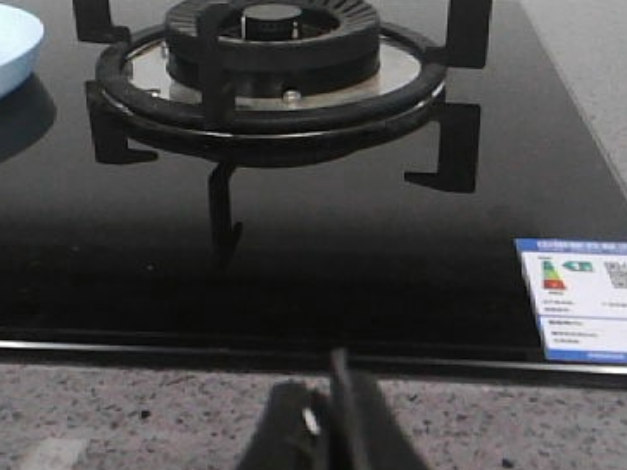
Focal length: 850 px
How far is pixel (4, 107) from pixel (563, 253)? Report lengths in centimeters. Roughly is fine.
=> Looks like 27 centimeters.
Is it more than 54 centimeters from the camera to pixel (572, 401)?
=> no
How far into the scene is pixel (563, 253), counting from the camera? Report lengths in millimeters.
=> Pixel (563, 253) sits about 282 millimeters away.
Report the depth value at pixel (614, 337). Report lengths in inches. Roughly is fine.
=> It's roughly 10 inches from the lens.
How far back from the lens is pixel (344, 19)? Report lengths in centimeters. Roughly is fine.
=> I'd say 43 centimeters.
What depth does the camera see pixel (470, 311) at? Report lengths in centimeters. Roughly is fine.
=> Looks like 25 centimeters.
